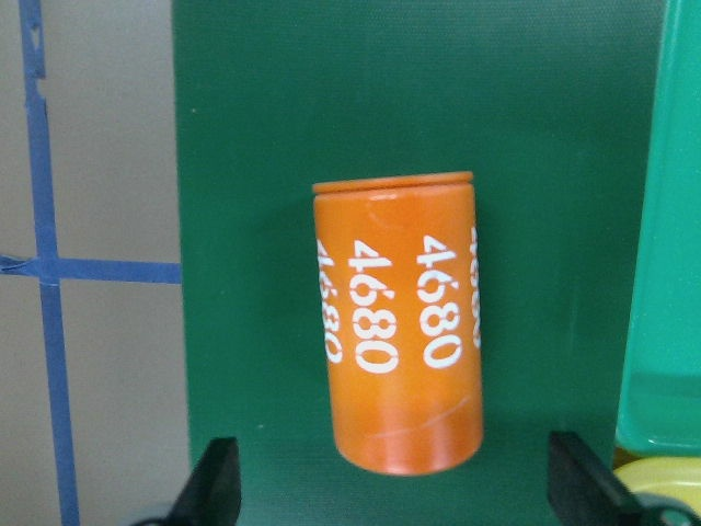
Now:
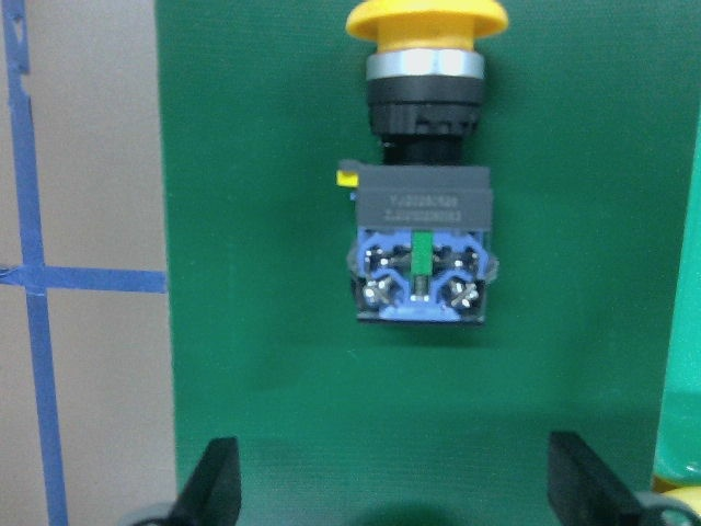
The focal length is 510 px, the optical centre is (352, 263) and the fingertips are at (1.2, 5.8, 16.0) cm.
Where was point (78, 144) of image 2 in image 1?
[92, 143]
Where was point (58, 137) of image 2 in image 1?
[73, 137]
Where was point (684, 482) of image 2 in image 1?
[646, 453]
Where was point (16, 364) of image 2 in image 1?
[30, 351]
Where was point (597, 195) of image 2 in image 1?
[565, 184]
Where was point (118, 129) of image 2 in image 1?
[132, 130]
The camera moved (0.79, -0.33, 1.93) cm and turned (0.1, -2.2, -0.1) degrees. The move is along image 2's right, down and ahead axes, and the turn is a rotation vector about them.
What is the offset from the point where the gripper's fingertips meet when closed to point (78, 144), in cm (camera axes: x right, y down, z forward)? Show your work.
Same point in image 1: (92, 143)
Lens distortion: small
Without the rotation = (92, 143) rotated by (-0.1, 2.2, 0.1) degrees = (117, 146)
Parallax in x = 117 - 78 = 39 px
Pixels from centre = 117 - 352 = -235 px
Depth = (focal length * move right - pixels from centre * move ahead) / parallax = (510 * 0.79 - (-235) * 1.93) / 39 = (402.9 - (-453.55)) / 39 = 856.45 / 39 = 22.0 cm
Right of the camera = (x - centre x) * depth / focal length = (78 - 352) * 22.0 / 510 = -11.8 cm
Down from the camera = (y - centre y) * depth / focal length = (144 - 263) * 22.0 / 510 = -5.1 cm
From the fingertips = (right, down, depth) - fingertips = (-11.8, -5.1, 22.0) - (1.2, 5.8, 16.0) = (-13.0, -10.9, 6.0) cm
Would closing now pinch that exact spot? no
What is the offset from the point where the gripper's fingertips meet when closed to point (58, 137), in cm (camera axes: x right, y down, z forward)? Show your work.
Same point in image 1: (73, 137)
Lens distortion: small
Without the rotation = (73, 137) rotated by (-0.1, 2.2, 0.1) degrees = (98, 140)
Parallax in x = 98 - 58 = 40 px
Pixels from centre = 98 - 352 = -254 px
Depth = (focal length * move right - pixels from centre * move ahead) / parallax = (510 * 0.79 - (-254) * 1.93) / 40 = (402.9 - (-490.22)) / 40 = 893.12 / 40 = 22.3 cm
Right of the camera = (x - centre x) * depth / focal length = (58 - 352) * 22.3 / 510 = -12.9 cm
Down from the camera = (y - centre y) * depth / focal length = (137 - 263) * 22.3 / 510 = -5.5 cm
From the fingertips = (right, down, depth) - fingertips = (-12.9, -5.5, 22.3) - (1.2, 5.8, 16.0) = (-14.1, -11.3, 6.3) cm
Would closing now pinch that exact spot? no
